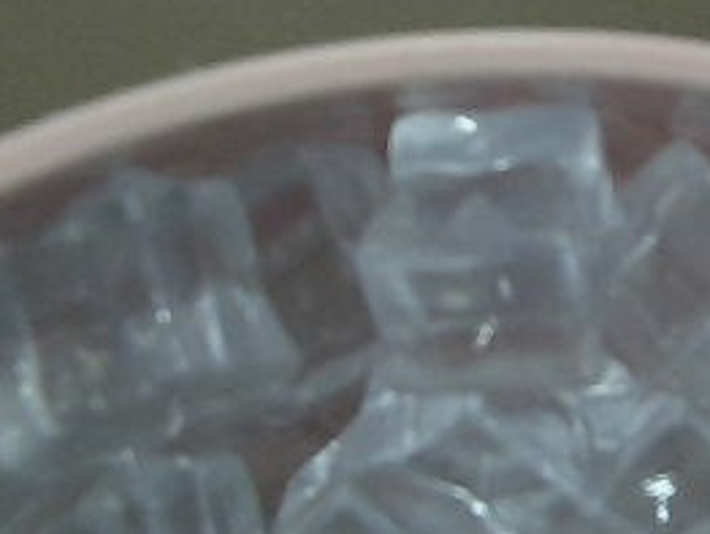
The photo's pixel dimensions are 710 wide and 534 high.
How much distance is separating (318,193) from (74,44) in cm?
7.9

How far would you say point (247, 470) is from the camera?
142mm

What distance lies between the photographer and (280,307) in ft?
0.434

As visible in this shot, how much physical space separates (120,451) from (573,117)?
0.191 feet

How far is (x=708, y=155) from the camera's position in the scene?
0.398 ft

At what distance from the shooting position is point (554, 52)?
4.63 inches

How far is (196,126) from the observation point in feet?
0.396

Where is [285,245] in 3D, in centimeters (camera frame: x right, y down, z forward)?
(-0.7, -0.2, 12.7)

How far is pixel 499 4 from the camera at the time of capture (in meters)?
0.187

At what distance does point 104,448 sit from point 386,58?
1.97 inches

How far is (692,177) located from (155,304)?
54mm

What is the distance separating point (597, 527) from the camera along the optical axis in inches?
5.53

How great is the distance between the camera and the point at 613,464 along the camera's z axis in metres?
0.137

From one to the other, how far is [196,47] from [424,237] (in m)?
0.076

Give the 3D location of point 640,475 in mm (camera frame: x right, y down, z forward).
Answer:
(32, 23, 138)

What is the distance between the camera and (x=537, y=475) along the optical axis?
0.139 meters

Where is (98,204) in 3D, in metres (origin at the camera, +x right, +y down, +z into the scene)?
(-0.024, -0.006, 0.122)

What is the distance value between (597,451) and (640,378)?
1.0 centimetres
